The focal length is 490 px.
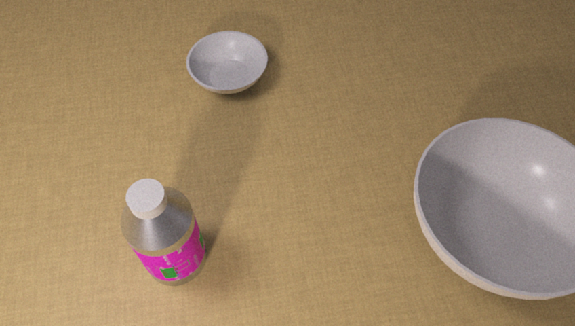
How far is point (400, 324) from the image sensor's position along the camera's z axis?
45.7 cm

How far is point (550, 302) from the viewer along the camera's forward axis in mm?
467

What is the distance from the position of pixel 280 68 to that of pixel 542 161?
325 mm

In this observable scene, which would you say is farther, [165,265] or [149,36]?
[149,36]

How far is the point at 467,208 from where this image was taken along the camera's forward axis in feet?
1.70

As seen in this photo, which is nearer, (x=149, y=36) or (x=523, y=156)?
(x=523, y=156)

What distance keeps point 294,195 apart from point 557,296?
261mm

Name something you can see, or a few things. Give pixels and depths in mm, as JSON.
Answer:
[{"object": "bowl", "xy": [226, 62], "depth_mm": 632}, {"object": "bottle", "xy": [163, 232], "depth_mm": 398}]

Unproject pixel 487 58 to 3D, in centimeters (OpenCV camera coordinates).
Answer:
(26.3, -13.7, 63.9)

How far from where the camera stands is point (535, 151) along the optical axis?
50.9 centimetres

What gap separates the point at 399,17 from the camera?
0.68 m

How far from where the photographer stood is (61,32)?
668 millimetres

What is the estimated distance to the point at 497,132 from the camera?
0.51m

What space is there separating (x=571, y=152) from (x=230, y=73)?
1.293ft

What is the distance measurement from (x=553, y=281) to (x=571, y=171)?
0.379ft

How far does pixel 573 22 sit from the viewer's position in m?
0.68

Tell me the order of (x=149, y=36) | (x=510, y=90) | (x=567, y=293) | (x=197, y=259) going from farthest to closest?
(x=149, y=36) → (x=510, y=90) → (x=197, y=259) → (x=567, y=293)

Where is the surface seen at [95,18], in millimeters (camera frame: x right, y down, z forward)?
(-268, -202, 683)
